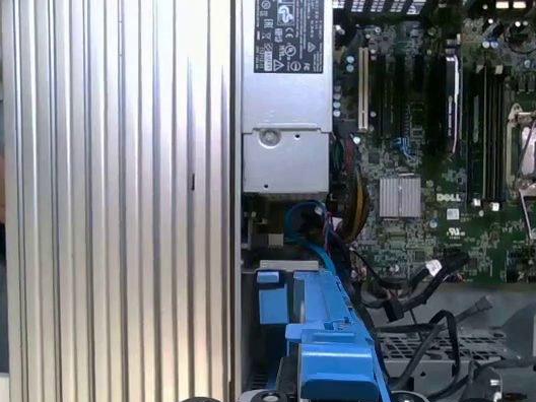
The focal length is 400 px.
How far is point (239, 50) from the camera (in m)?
0.29
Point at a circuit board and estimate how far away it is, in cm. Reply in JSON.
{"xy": [478, 217], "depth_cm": 43.2}
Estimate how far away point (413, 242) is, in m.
0.43
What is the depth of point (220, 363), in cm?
46.6
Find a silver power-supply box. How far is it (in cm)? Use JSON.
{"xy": [286, 32], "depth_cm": 28.5}
